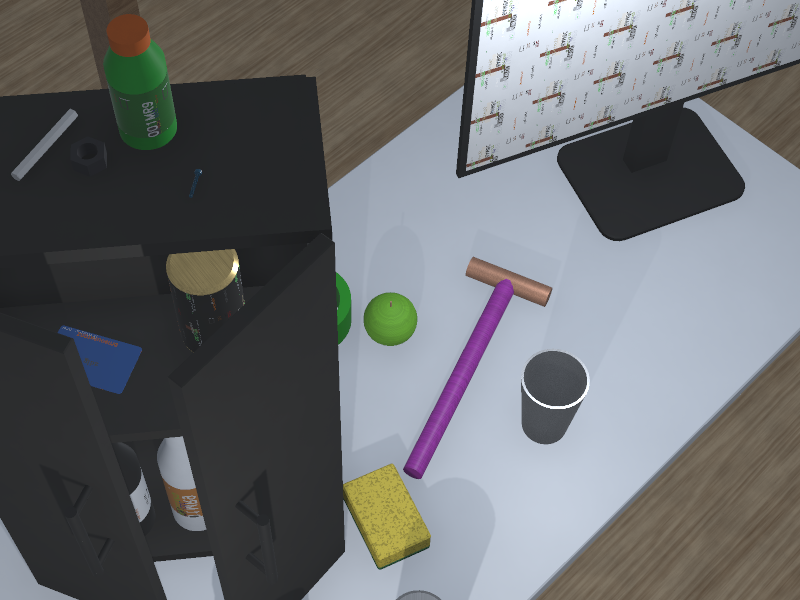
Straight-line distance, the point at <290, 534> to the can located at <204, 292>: 0.9 feet.
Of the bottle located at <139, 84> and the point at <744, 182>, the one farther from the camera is the point at <744, 182>.
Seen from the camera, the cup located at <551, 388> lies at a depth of 5.4 feet.
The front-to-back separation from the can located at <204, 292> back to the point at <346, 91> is 6.3 feet.
